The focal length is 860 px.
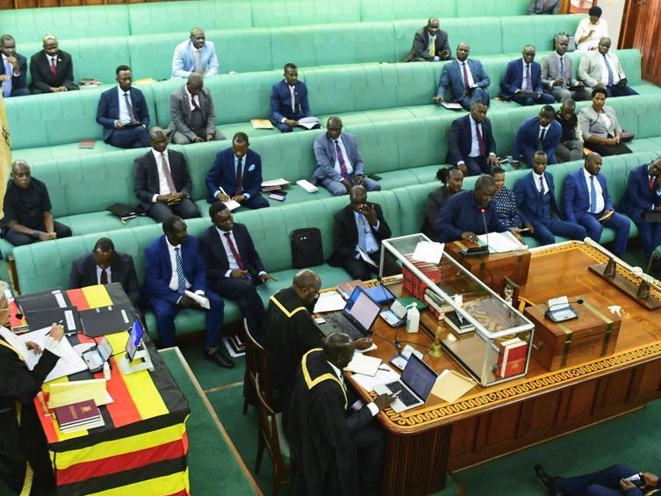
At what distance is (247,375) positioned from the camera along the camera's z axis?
643 cm

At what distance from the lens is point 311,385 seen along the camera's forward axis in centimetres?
511

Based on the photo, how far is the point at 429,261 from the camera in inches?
253

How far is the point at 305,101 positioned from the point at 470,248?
14.4 feet

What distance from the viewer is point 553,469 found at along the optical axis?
6.20 metres

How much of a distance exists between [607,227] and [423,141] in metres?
2.29

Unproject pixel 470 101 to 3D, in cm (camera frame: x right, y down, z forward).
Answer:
(183, -192, 1110)

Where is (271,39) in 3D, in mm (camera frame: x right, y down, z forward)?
(-796, -2838, 11752)

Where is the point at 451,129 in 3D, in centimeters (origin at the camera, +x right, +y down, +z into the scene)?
(138, -135, 967)

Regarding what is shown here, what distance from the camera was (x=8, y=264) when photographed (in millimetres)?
7584

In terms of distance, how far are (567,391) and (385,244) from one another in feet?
5.82

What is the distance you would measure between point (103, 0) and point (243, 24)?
1968 mm

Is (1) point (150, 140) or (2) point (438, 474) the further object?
(1) point (150, 140)

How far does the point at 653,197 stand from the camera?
8.95m

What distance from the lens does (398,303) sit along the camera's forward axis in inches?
248

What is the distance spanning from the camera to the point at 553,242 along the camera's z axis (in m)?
8.42

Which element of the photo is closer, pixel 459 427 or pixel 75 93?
pixel 459 427

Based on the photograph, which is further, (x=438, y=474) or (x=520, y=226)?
(x=520, y=226)

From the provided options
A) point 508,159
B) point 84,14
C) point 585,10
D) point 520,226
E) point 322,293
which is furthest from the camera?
point 585,10

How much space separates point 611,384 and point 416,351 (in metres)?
1.71

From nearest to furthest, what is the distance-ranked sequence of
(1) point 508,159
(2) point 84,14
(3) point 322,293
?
(3) point 322,293, (1) point 508,159, (2) point 84,14

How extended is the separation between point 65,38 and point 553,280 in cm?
793

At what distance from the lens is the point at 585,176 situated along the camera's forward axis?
8784 millimetres
